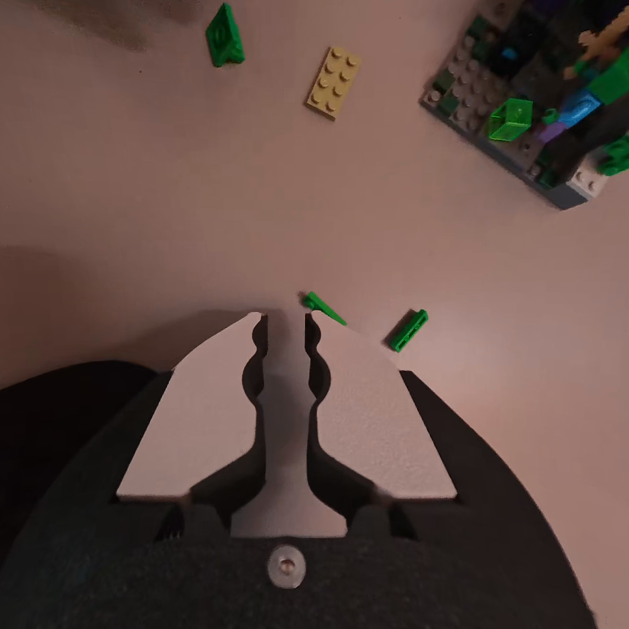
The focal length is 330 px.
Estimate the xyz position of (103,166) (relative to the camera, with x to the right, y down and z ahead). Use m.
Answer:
(-0.100, -0.069, 0.151)

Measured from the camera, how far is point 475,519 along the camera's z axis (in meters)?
0.059

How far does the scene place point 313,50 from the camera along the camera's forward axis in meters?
0.171

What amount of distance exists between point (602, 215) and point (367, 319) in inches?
5.63

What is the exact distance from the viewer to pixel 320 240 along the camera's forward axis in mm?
169

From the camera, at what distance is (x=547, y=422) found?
0.618ft

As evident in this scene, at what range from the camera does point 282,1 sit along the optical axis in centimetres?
16.9

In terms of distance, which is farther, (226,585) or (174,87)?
(174,87)

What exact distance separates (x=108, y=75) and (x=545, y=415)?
28.1 cm

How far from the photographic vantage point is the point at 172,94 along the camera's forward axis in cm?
15.8

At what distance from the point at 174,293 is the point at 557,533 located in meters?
0.247

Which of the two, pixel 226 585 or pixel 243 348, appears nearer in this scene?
pixel 226 585

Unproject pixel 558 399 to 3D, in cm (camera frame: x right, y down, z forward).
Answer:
(13.4, 4.9, 19.0)

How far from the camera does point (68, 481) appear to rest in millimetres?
59

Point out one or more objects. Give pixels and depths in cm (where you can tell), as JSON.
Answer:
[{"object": "smooth table", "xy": [150, 201], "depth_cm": 15.4}, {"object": "thin green strip", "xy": [322, 306]}]

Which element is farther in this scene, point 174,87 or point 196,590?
point 174,87

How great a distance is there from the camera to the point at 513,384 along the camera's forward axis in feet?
0.609

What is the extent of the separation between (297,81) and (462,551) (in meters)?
0.195
